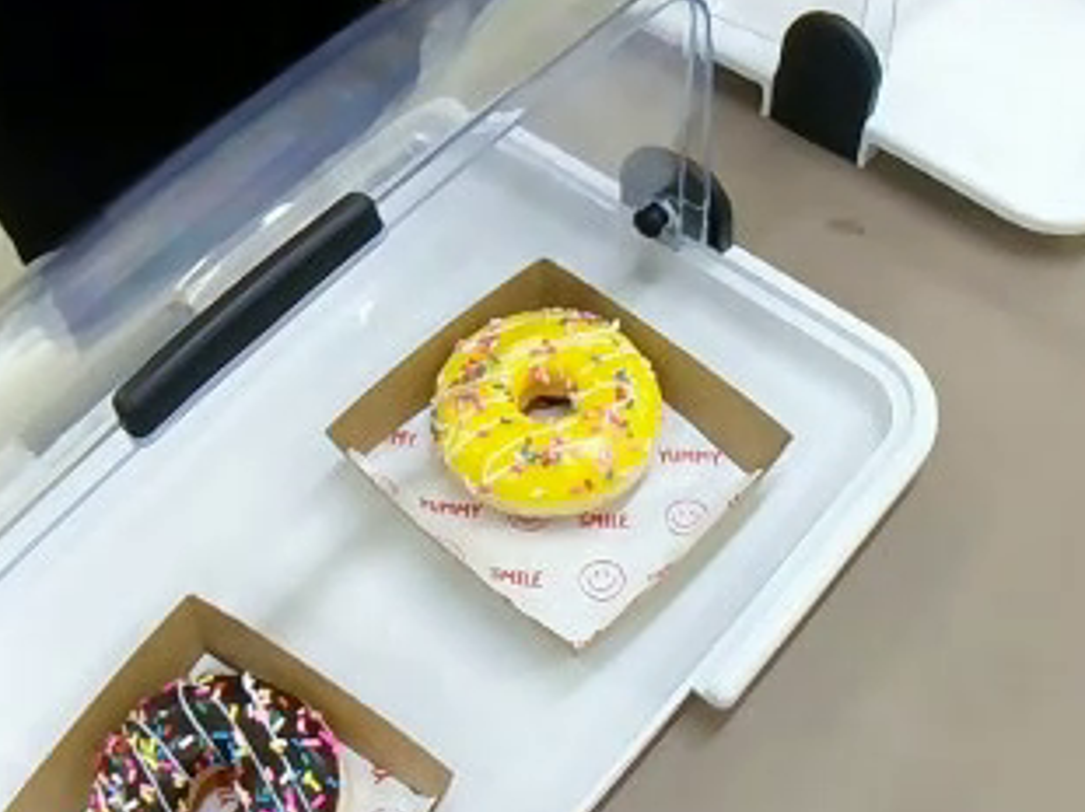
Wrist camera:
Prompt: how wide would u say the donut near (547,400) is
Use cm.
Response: Something like 9.0 cm.

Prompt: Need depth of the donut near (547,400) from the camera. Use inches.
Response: It's 20.4 in away.

